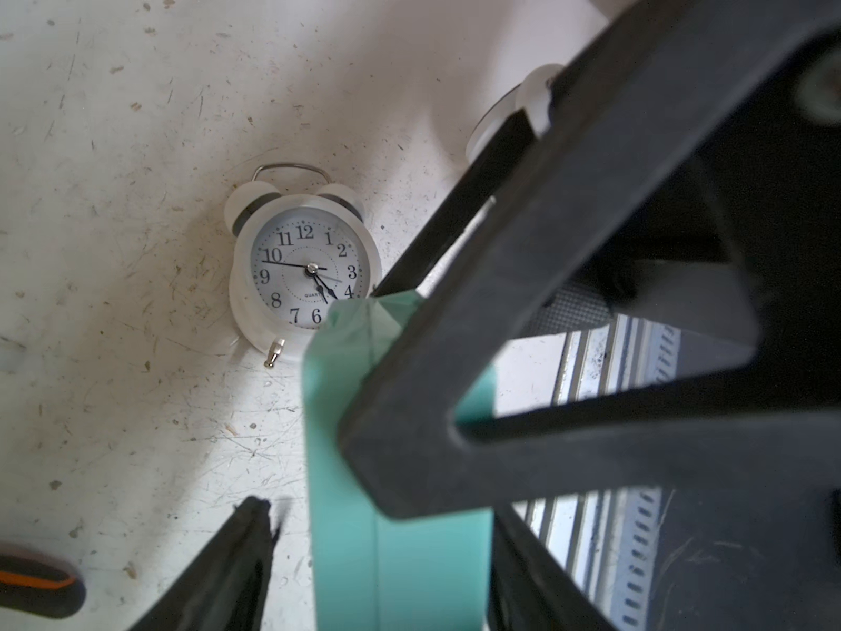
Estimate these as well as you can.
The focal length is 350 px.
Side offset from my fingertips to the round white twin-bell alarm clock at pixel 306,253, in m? Left: 0.038 m
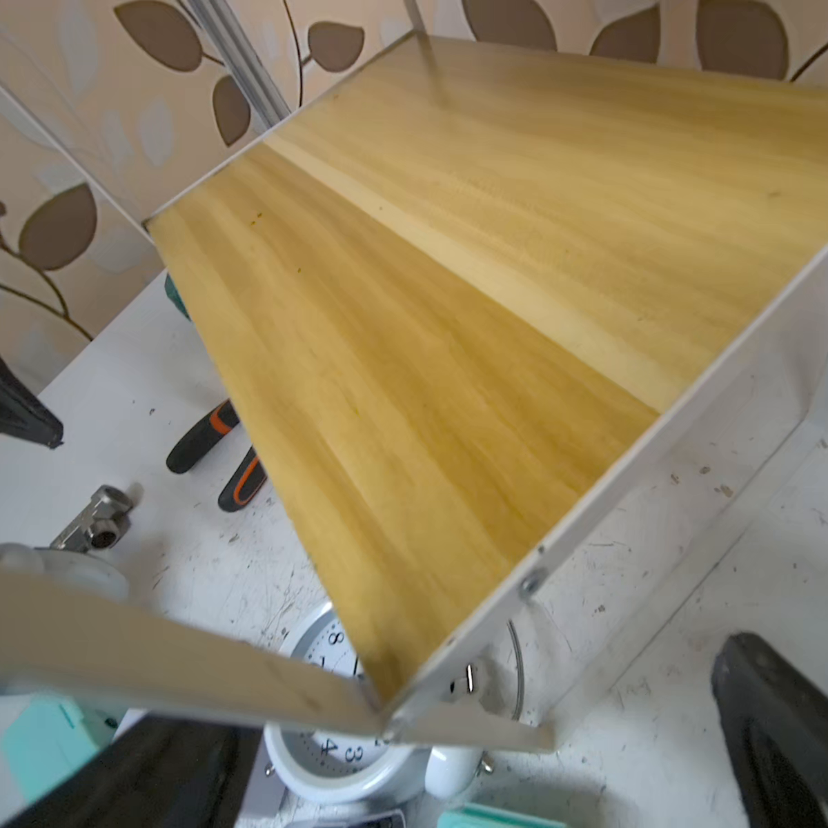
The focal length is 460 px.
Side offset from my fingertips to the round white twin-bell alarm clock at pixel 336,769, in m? Left: 0.065 m
